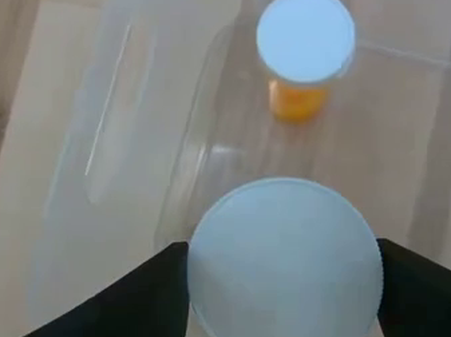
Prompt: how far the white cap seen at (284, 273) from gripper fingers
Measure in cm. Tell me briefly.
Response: Something like 1.2 cm.

